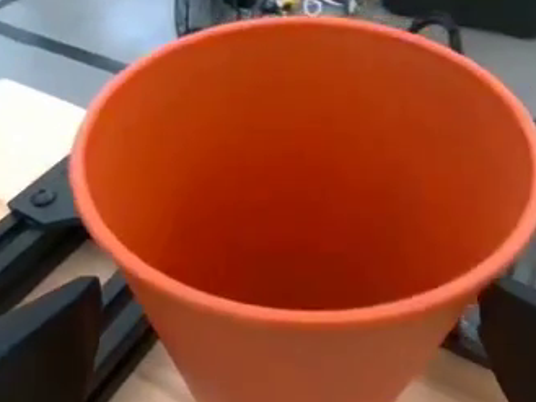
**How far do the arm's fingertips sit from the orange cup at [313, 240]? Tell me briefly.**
The Euclidean distance from the gripper fingertips to the orange cup at [313, 240] is 4.5 centimetres.

